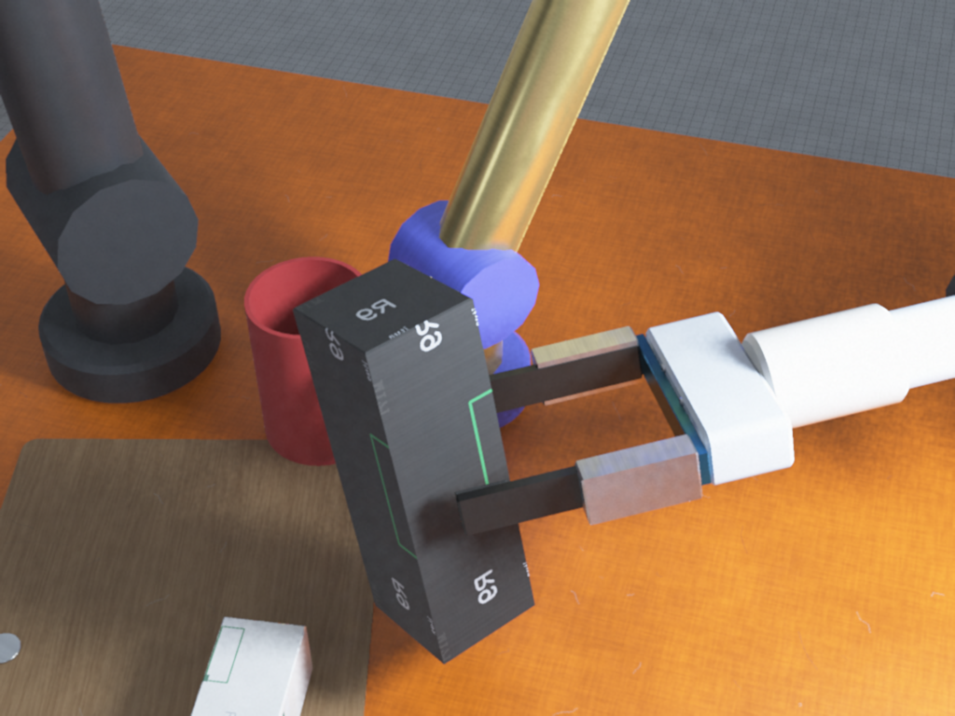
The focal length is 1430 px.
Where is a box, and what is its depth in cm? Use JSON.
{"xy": [416, 451], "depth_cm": 69.6}
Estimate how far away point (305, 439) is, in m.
0.917
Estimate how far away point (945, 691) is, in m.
0.804
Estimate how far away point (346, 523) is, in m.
0.897
